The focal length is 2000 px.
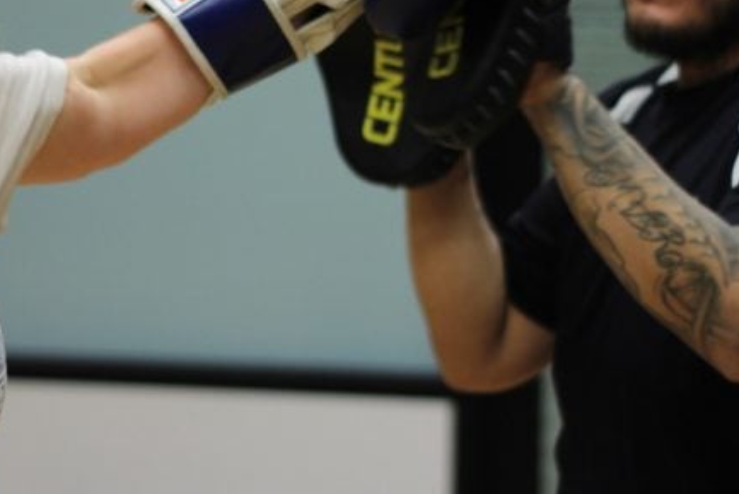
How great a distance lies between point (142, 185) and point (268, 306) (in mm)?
351

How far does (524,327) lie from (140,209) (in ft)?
6.49

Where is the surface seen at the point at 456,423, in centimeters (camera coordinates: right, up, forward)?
(17, -34, 389)

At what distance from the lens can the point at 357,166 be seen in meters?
2.08

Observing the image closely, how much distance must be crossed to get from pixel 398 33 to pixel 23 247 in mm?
2242

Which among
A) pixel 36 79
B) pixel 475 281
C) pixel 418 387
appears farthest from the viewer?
pixel 418 387

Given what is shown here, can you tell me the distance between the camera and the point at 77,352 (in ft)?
13.2

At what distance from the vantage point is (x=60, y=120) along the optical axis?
70.7 inches

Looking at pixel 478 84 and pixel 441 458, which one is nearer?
pixel 478 84

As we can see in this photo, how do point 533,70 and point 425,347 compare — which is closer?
point 533,70

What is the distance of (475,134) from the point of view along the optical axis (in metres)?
1.87

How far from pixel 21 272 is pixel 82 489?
455 millimetres

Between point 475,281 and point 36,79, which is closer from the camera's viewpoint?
point 36,79

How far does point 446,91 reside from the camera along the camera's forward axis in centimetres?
190

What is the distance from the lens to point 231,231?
397 centimetres

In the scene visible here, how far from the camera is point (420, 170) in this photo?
2.07 meters

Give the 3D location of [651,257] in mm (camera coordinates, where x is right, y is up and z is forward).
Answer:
(244, -9, 1749)

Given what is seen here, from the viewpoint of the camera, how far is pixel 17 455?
13.2 feet

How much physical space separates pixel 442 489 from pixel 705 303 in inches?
87.3

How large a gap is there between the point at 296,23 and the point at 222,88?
95 mm

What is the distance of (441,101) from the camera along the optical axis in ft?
6.24

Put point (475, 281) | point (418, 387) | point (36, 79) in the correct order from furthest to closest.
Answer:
point (418, 387) → point (475, 281) → point (36, 79)

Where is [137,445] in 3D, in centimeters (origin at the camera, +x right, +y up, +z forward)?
(-46, -39, 397)
